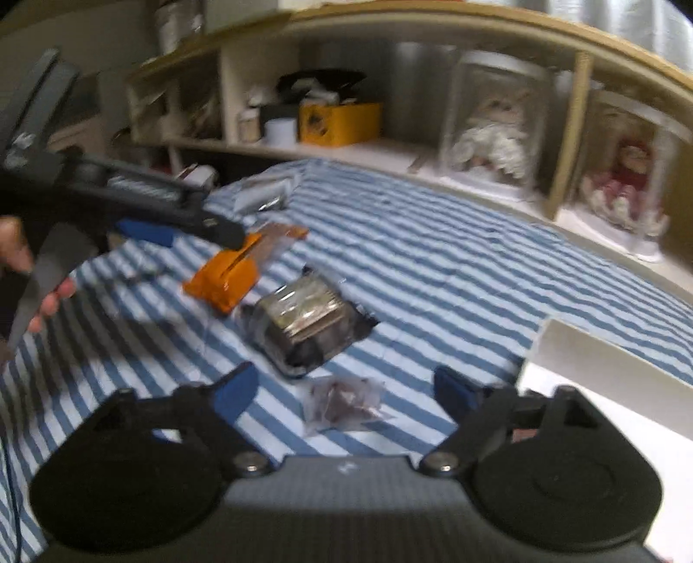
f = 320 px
In terms of depth, which comes first from the camera: pixel (500, 351) or pixel (95, 265)?
Pixel (500, 351)
Give me the depth of pixel (298, 425). Give it in cm.
About 19.9 cm
Pixel (498, 314) or pixel (320, 260), farther from camera?
Pixel (320, 260)
Estimate the camera's range to pixel (191, 261). Give it in cm.
About 30.8 cm
How far is pixel (362, 303) from where the picture was taken? Give it in cm.
About 27.6 cm
Calculate the distance from pixel (320, 260) to pixel (95, 265). Give it in cm.
About 27.5 cm
